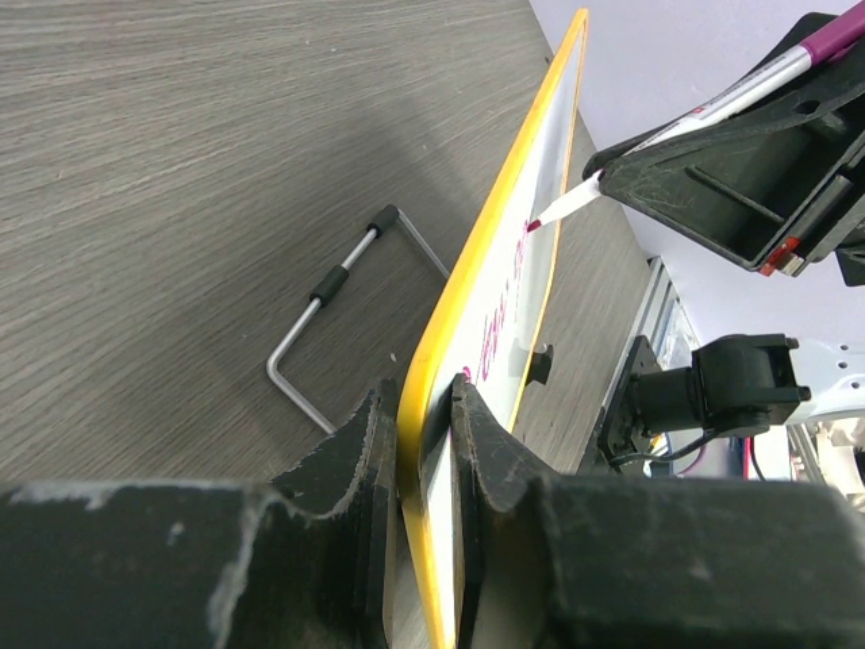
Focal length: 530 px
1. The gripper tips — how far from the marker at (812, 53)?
8.0 inches
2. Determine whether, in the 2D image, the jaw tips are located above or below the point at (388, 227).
below
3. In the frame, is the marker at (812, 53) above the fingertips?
yes
